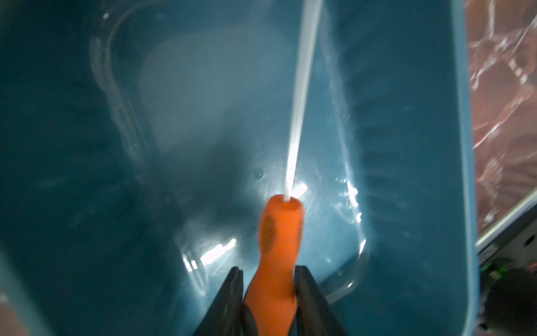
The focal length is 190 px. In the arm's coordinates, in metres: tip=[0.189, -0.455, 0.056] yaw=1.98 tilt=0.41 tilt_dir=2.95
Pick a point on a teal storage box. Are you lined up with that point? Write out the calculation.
Teal storage box: at (461, 146)
Spot straight below the gripper: (268, 273)
Offset right in the image ≈ 0.077 m
Offset up in the image ≈ 0.060 m
Image right, in the arm's axes = (cos(yaw), sin(yaw)) = (cos(1.98), sin(1.98)) = (-0.398, 0.917)
Image up, in the arm's axes = (-sin(yaw), cos(yaw)) = (-0.917, -0.398)
Move = offset right × image right + offset up × image up = 0.077 × (-0.398, 0.917) + 0.060 × (-0.917, -0.398) = (-0.086, 0.047) m
Goal = tip + move = (0.189, -0.455) + (-0.086, 0.047) = (0.103, -0.408) m
Distance to move = √((-0.086)² + 0.047²) = 0.098 m
Lined up (within 0.02 m)? 0.098 ≥ 0.02, so no
